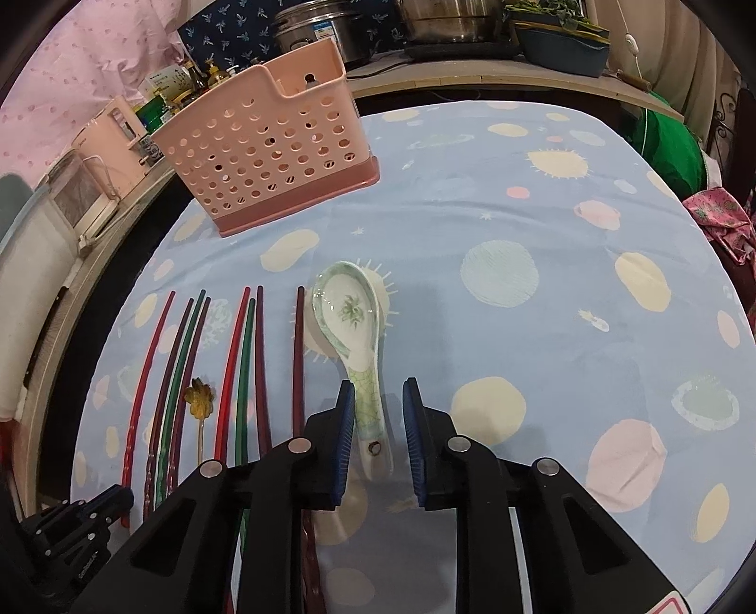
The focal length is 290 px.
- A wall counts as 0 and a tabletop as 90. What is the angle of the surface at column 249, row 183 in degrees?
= 1
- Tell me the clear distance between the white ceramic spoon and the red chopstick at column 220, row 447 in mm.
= 65
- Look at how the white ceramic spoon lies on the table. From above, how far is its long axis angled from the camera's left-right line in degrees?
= 71
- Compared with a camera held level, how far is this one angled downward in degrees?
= 52
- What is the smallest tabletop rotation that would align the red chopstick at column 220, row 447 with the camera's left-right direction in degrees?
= 87
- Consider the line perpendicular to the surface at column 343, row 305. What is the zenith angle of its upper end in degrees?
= 11
